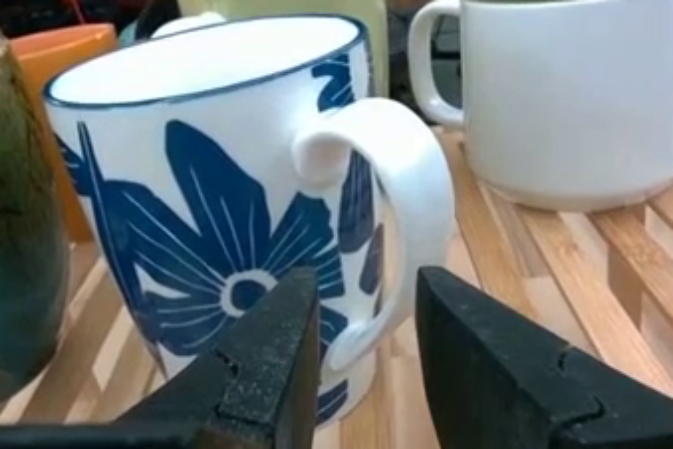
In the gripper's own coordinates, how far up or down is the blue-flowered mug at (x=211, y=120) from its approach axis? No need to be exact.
2 centimetres up.
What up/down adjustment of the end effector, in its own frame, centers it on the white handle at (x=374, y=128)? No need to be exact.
2 centimetres up.
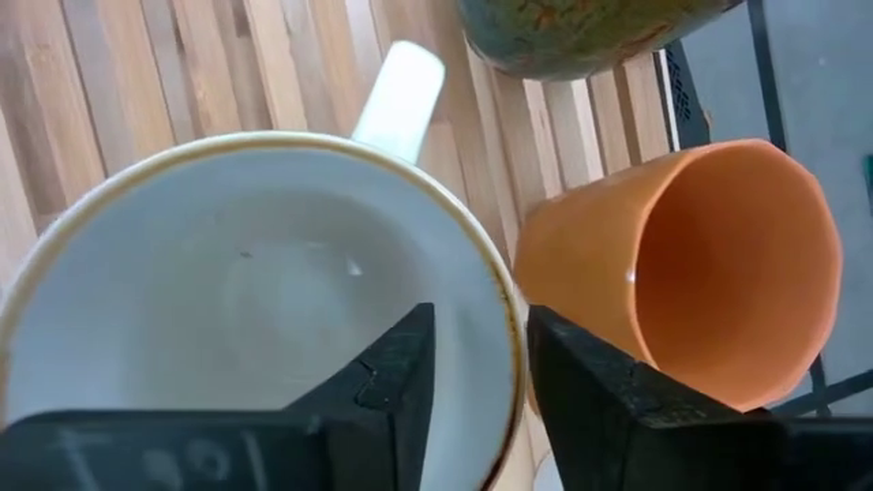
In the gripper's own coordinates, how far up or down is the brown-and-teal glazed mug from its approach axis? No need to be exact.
7 centimetres up.
